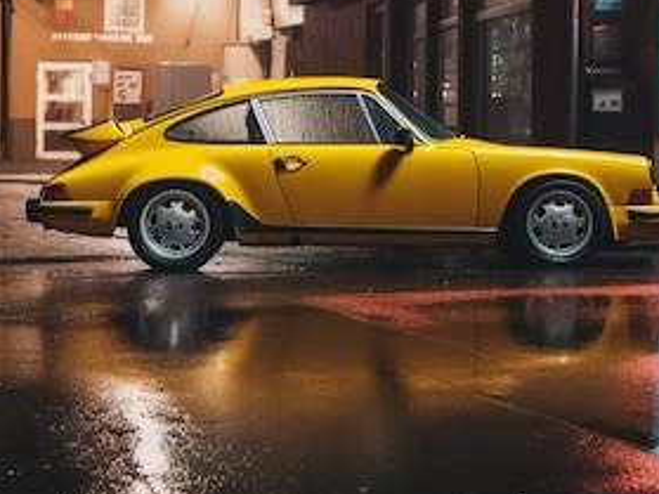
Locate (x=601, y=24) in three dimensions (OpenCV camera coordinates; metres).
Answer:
(3.35, -2.74, 18.36)

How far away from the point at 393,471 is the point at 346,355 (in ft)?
7.42

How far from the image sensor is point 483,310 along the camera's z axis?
8689 mm

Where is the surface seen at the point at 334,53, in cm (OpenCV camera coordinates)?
(9, -378, 2918)

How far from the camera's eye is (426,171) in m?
11.1

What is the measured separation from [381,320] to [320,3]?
882 inches

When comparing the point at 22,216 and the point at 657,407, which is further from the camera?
the point at 22,216

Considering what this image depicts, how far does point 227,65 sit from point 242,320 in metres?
31.1

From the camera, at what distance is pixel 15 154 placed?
3853 cm

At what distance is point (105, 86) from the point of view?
1533 inches

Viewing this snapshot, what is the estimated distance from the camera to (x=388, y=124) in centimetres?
1115

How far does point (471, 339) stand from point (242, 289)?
2527 millimetres

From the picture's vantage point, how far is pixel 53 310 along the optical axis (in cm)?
860

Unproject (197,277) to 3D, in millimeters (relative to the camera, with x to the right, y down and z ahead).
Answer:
(-924, 212, 10562)

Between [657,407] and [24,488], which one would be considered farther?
[657,407]

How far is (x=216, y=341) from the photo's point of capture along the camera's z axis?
750cm

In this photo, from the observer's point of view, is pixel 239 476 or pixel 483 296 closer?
pixel 239 476

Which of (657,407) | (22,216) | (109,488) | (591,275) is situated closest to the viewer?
(109,488)

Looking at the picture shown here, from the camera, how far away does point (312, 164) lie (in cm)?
1102

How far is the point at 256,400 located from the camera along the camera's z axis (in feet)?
19.6

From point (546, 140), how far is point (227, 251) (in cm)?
719

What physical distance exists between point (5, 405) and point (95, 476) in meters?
1.23

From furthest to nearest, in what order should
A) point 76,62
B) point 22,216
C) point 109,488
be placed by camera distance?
point 76,62, point 22,216, point 109,488
